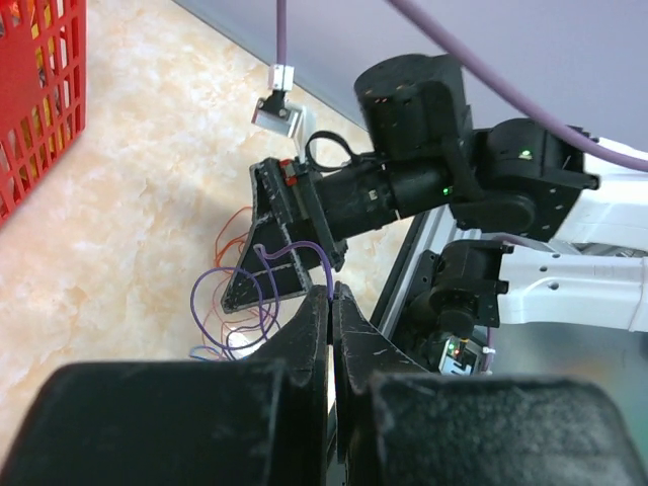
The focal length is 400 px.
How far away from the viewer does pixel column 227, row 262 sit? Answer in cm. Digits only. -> 44.8
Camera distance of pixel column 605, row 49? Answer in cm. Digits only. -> 47.2
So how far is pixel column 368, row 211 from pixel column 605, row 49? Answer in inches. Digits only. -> 15.9
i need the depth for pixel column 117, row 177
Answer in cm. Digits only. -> 44.3
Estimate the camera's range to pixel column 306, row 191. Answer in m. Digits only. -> 0.288
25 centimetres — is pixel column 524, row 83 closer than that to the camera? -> No.
